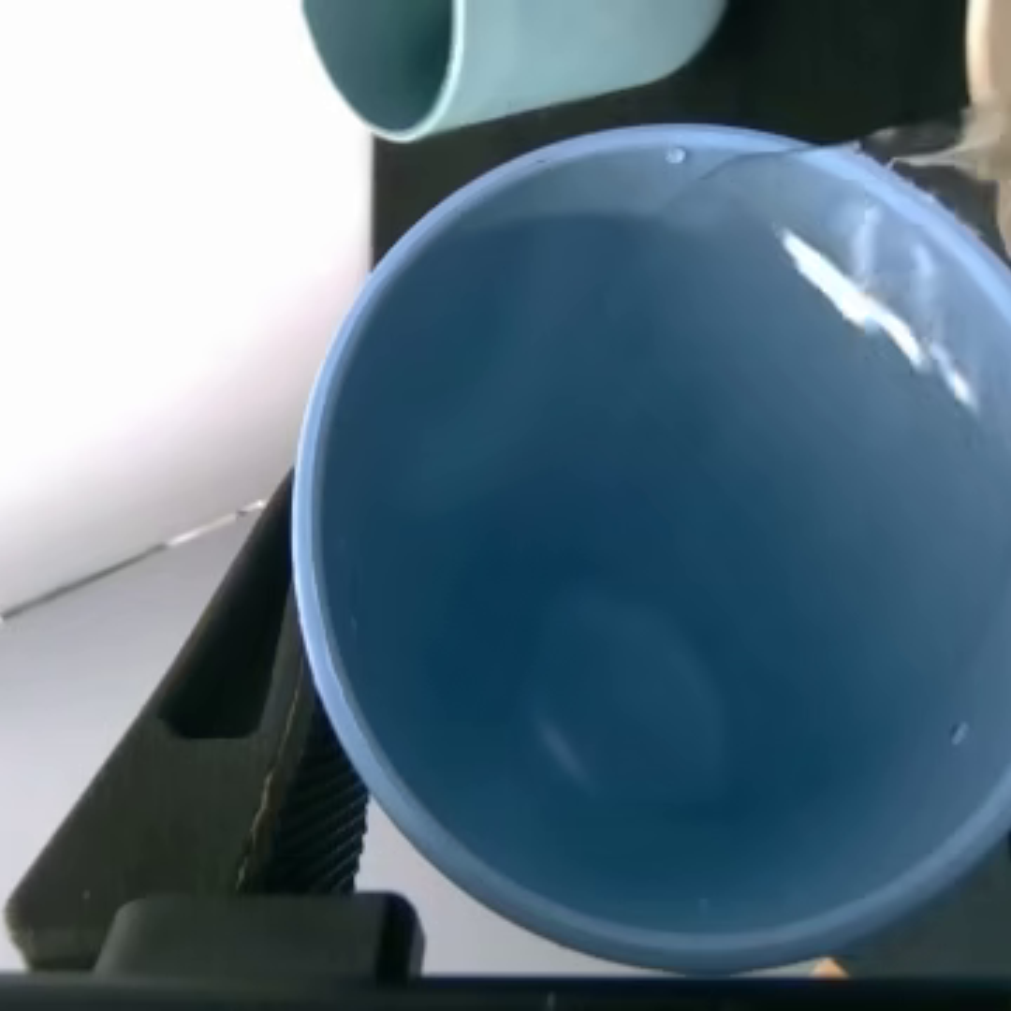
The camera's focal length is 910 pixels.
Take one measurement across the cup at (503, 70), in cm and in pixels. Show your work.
Real size ≈ 9.9 cm
Endpoints: (327, 70), (675, 70)
Size in the image = 675 − 327 = 348 px
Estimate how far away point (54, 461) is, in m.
0.44
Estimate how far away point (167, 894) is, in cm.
6.6
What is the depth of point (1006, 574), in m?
0.09
